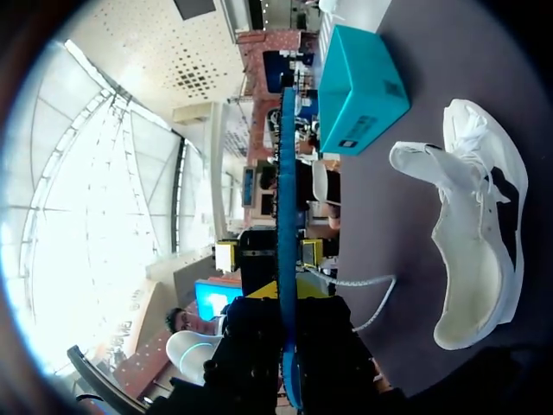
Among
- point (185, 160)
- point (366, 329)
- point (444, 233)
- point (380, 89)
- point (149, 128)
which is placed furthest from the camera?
point (185, 160)

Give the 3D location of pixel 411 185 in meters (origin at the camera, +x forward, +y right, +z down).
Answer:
(0.317, 0.257, -0.057)

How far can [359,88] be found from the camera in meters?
0.274

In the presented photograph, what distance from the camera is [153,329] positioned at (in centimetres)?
303.6

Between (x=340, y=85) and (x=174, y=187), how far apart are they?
8244 millimetres

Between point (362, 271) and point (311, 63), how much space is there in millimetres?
6814

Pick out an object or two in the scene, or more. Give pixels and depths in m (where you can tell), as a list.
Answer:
- shoe (474, 225)
- insole (286, 198): 0.079 m

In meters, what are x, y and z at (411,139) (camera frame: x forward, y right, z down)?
(0.300, 0.259, -0.155)

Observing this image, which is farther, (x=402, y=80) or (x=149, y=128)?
(x=149, y=128)

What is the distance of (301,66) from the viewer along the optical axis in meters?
4.874

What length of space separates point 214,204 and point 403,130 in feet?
24.502

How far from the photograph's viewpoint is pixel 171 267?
17.985 feet

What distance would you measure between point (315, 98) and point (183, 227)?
7.186 metres

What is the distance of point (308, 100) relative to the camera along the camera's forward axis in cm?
397.4

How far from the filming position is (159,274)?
5.062 meters

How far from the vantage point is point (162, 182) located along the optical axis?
20.424 feet

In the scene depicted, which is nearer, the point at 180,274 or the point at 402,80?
the point at 402,80

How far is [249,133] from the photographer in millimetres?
6580
